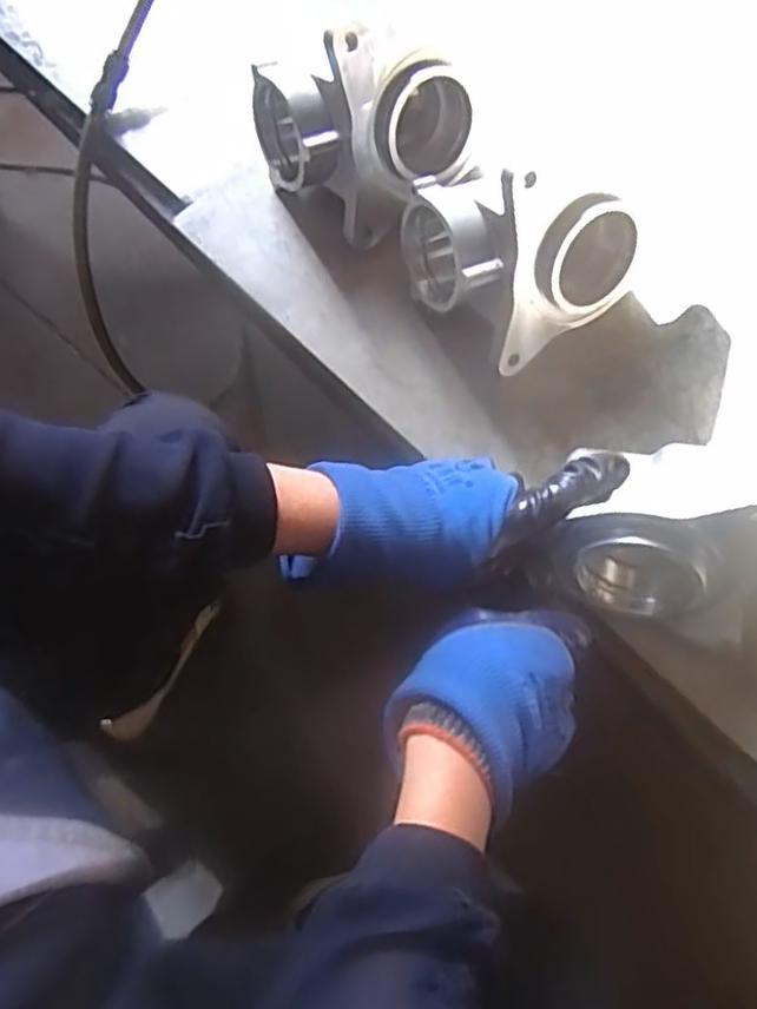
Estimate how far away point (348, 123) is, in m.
0.48
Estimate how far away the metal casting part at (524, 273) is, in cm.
50.8
